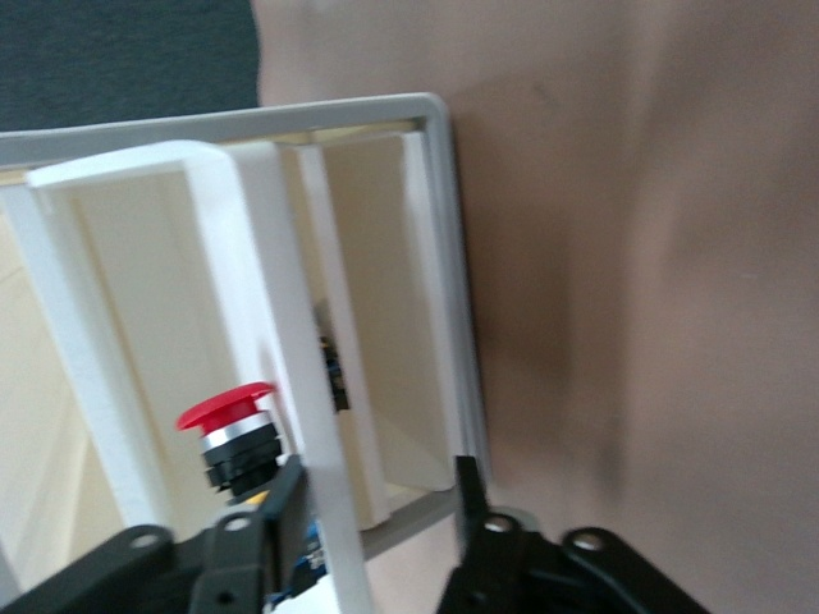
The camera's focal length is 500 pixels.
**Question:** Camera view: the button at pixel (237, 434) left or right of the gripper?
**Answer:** It's left for the button at pixel (237, 434).

